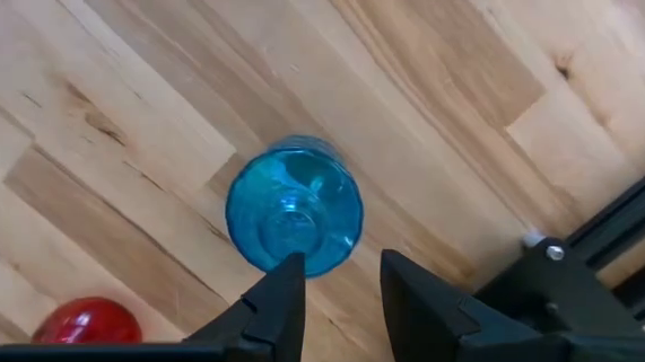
Which of the small red vase at 92,320 or the blue vase at 295,212 could be slid left, as the camera sees it, without getting any closer to the other?
Answer:
the small red vase
If the blue vase at 295,212 and the small red vase at 92,320 are sorted by x with reverse=True, which ends up last, the small red vase at 92,320 or the blue vase at 295,212?
Answer:
the small red vase
